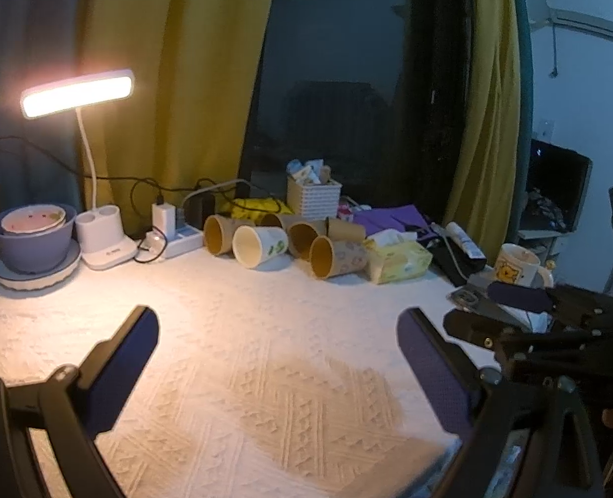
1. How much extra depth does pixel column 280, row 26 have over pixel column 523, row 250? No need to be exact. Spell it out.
one hundred twenty-one millimetres
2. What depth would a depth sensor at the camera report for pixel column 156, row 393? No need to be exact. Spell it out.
two hundred sixty millimetres
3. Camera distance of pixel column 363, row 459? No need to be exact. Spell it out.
two hundred thirty-three millimetres
